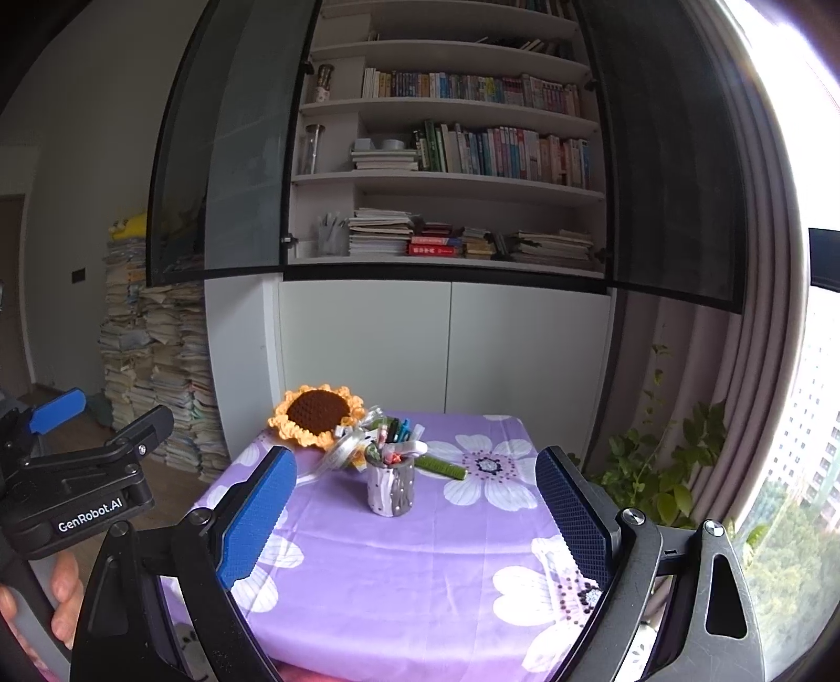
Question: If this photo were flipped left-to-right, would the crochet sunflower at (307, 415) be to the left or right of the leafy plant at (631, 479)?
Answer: right

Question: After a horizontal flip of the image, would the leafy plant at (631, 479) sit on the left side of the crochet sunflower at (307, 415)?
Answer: yes

